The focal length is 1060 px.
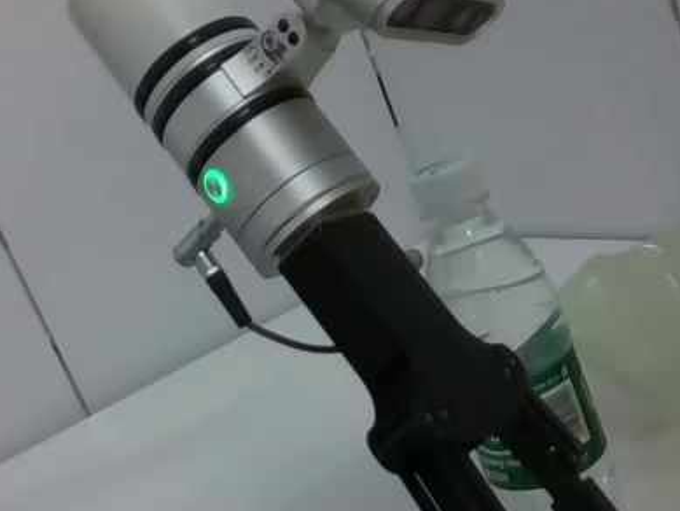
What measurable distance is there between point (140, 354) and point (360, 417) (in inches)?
14.28

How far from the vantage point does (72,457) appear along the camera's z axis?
2.843ft

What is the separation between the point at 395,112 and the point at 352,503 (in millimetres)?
575

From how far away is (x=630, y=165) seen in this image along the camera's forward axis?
0.833 meters

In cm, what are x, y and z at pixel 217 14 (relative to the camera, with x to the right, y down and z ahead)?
(-4.6, -9.1, 40.6)

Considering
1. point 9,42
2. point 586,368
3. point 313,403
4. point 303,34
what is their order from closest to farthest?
point 303,34, point 586,368, point 313,403, point 9,42

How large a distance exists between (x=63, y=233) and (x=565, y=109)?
17.98 inches

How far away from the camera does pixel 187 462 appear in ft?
2.491

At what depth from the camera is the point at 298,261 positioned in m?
0.393

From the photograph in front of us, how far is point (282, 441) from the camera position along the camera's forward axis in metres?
0.729

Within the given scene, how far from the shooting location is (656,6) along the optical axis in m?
0.740

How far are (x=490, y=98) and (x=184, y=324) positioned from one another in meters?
0.362

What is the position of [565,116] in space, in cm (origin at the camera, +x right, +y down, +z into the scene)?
(18.4, -11.3, 87.2)

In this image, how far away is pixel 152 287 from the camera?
3.325ft

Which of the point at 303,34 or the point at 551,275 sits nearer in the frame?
the point at 303,34

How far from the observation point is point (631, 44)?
2.540 feet

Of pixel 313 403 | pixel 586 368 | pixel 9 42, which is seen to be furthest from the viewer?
pixel 9 42

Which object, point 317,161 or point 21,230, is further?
point 21,230

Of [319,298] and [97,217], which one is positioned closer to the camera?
[319,298]

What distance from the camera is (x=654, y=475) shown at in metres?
0.507

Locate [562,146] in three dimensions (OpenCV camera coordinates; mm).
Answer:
(185, -91, 891)

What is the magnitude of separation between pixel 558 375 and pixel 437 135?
23.68 inches

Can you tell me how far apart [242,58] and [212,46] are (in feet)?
0.040
